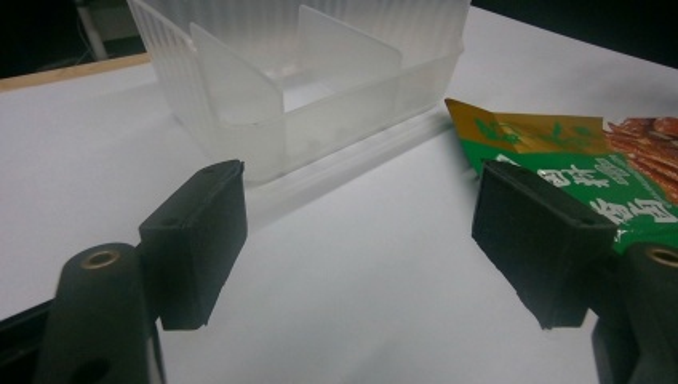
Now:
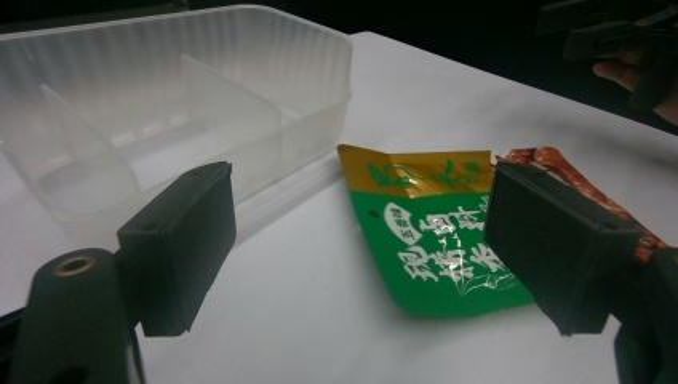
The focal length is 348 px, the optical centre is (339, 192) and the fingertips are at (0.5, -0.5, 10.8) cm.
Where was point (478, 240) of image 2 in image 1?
[596, 196]
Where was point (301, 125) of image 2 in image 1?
[417, 73]
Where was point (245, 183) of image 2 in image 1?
[358, 124]
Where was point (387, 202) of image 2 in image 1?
[497, 153]
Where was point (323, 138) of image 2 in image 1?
[432, 91]
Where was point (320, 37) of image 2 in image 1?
out of view
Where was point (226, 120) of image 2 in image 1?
[337, 68]
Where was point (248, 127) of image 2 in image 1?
[362, 73]
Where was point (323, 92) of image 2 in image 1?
[431, 46]
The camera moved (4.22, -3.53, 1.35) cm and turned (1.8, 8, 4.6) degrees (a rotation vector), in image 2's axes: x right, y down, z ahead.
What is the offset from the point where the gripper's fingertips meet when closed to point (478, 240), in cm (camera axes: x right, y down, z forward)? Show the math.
In image 1: (596, 196)
Lens distortion: small
Without the rotation = (596, 196) rotated by (-1.8, -8, -4.6) degrees = (528, 189)
Shift in y = 189 - 240 = -51 px
Pixels from centre = 189 - 192 = -3 px
Depth = (focal length × move down - pixels from centre × move ahead) / shift = (348 × (-3.53) - (-3) × 1.35) / (-51) = (-1228.44 - (-4.05)) / (-51) = -1224.39 / (-51) = 24.0 cm
Right of the camera = (x - centre x) × depth / focal length = (478 - 339) × 24.0 / 348 = 9.6 cm
Down from the camera = (y - centre y) × depth / focal length = (240 - 192) × 24.0 / 348 = 3.3 cm
Offset = (right, down, depth) - fingertips = (9.6, 3.3, 24.0) - (0.5, -0.5, 10.8) = (9.1, 3.8, 13.2) cm
Is that point where the fingertips would close? no
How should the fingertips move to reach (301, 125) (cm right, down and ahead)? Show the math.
In image 1: (417, 73)
Lens distortion: small
Without the rotation = (417, 73) rotated by (-1.8, -8, -4.6) degrees = (358, 83)
Shift in x = 358 - 301 = 57 px
Pixels from centre = 358 - 339 = 19 px
Depth = (focal length × move right - pixels from centre × move ahead) / shift = (348 × 4.22 - 19 × 1.35) / 57 = (1468.56 - 25.65) / 57 = 1442.91 / 57 = 25.3 cm
Right of the camera = (x - centre x) × depth / focal length = (301 - 339) × 25.3 / 348 = -2.8 cm
Down from the camera = (y - centre y) × depth / focal length = (125 - 192) × 25.3 / 348 = -4.9 cm
Offset = (right, down, depth) - fingertips = (-2.8, -4.9, 25.3) - (0.5, -0.5, 10.8) = (-3.3, -4.4, 14.5) cm
Is that point where the fingertips would close? no
